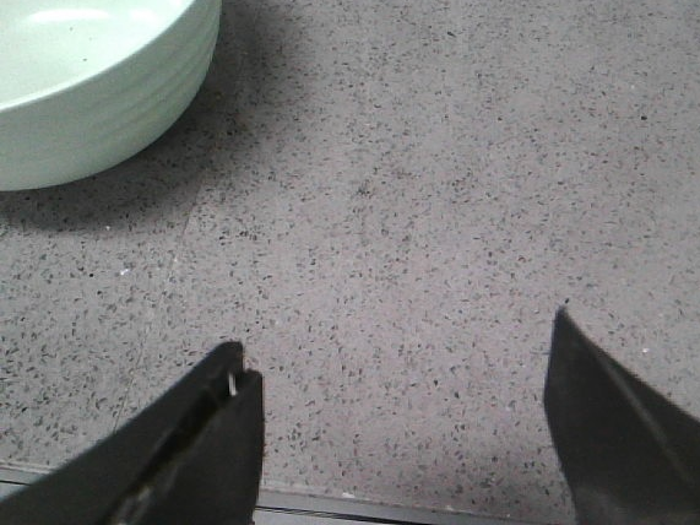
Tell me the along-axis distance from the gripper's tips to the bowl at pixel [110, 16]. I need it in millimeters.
270 millimeters
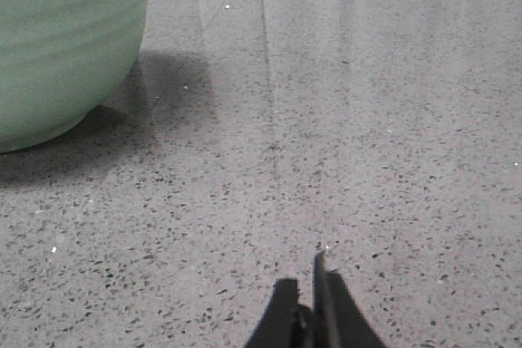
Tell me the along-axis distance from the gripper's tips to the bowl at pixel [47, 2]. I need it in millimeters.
148 millimeters
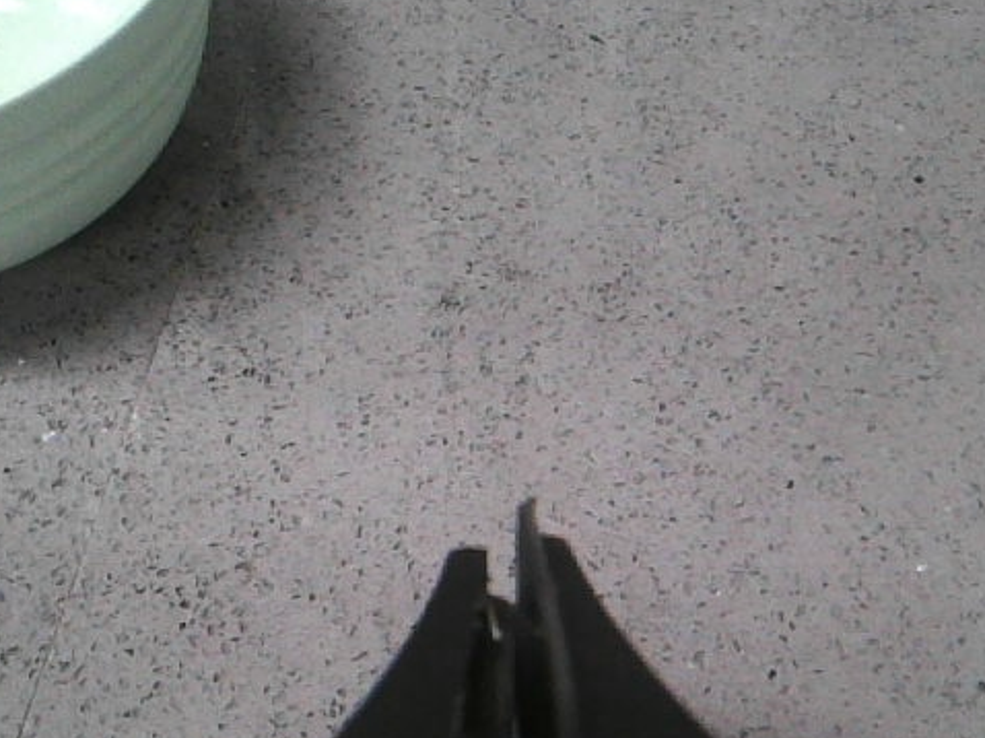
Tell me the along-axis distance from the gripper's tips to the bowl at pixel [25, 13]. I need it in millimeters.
270 millimeters
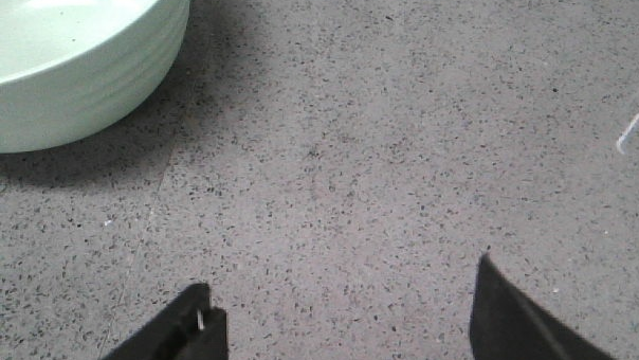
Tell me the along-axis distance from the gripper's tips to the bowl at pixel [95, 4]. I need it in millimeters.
270 millimeters
